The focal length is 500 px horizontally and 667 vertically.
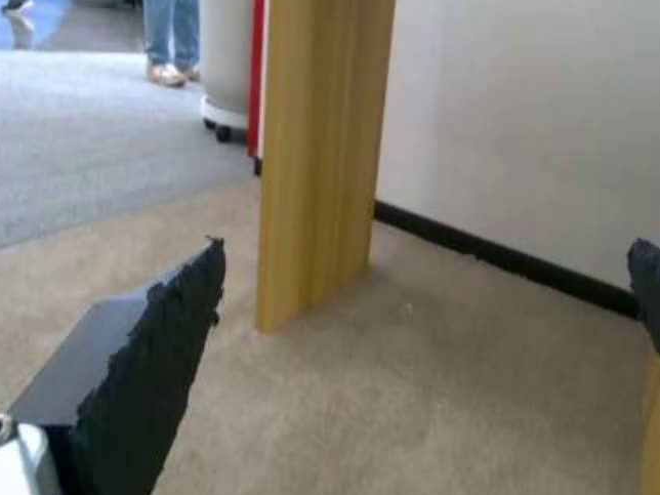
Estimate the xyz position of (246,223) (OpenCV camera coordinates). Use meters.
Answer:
(-0.213, -0.045, 1.330)

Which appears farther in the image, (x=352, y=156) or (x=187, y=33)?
(x=187, y=33)

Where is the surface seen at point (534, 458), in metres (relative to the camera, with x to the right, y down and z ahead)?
(0.308, 0.239, 0.705)

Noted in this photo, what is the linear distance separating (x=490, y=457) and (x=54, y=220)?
106.2cm

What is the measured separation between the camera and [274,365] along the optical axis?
0.845 metres

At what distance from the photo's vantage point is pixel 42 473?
6.9cm

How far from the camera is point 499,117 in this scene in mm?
1236

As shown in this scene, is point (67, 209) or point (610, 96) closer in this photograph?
point (610, 96)

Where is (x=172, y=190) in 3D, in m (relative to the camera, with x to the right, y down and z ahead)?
(-0.446, -0.123, 1.489)

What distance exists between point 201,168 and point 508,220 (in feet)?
3.261

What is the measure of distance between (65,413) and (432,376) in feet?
2.708

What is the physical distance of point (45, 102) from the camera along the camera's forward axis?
7.122 ft

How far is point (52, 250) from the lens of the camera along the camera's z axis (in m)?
1.105

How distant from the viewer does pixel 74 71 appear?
2789mm

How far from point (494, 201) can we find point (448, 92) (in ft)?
0.824

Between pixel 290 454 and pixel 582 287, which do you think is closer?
pixel 290 454

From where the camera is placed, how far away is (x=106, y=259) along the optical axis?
3.593 feet

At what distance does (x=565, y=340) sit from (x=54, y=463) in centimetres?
108.2

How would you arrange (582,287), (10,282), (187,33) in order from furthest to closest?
1. (187,33)
2. (582,287)
3. (10,282)

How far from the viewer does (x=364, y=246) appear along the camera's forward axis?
3.870ft

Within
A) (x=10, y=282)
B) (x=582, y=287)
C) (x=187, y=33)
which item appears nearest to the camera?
(x=10, y=282)

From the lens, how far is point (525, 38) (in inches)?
46.22

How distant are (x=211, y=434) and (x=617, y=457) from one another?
2.016 ft
